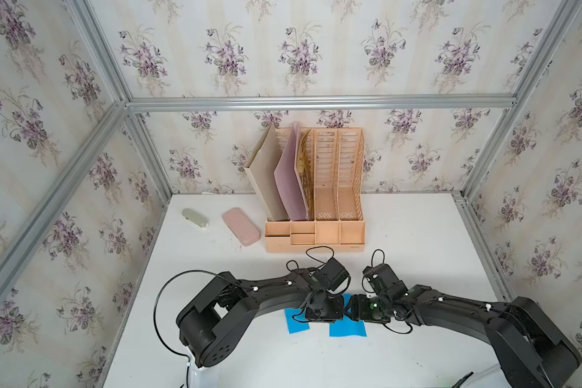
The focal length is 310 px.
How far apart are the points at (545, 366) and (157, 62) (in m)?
1.109
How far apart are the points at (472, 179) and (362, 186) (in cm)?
41.9
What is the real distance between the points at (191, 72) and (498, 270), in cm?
117.2
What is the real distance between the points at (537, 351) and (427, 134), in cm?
80.7
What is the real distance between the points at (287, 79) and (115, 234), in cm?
69.6
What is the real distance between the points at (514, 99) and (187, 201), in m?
1.180
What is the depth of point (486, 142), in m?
1.102
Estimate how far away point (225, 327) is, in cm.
48.5
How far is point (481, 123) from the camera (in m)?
1.055
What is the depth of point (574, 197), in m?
0.811
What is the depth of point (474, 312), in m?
0.527
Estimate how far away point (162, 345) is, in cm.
45.7
